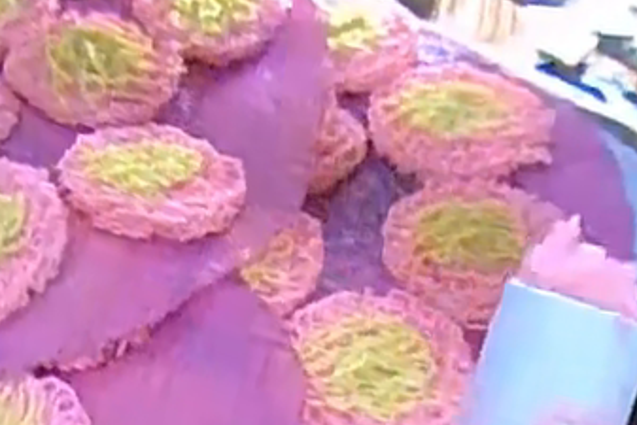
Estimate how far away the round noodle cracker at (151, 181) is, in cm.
51.8
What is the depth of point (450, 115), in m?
0.569
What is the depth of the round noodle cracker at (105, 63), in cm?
57.2
